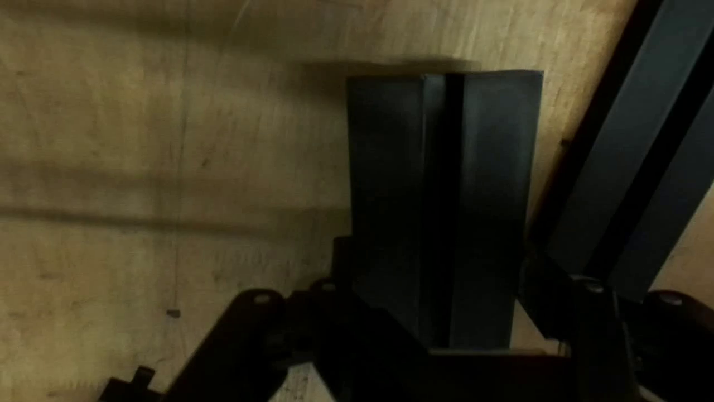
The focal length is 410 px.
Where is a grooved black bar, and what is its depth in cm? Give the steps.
Position in the image: (588, 191)
Edge pixels: (588, 111), (653, 142)
Apparent size = √((653 - 588)² + (142 - 111)²) = 72 px
Physical size ≈ 2.9 cm
Depth = focal length × physical size / apparent size = 410 × 2.9 / 72 = 16.5 cm
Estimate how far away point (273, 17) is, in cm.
15.5
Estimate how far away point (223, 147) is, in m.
0.17
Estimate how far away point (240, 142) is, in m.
0.17
